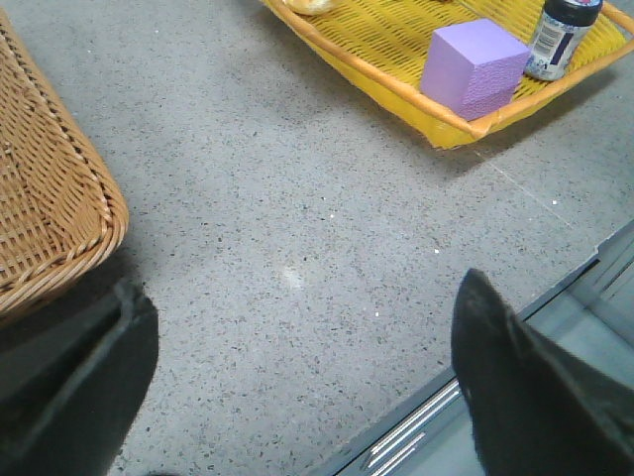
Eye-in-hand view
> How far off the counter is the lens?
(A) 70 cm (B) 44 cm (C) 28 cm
(C)
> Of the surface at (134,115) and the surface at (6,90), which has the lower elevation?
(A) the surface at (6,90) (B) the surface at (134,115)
(B)
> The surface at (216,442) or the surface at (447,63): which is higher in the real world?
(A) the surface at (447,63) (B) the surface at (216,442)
(A)
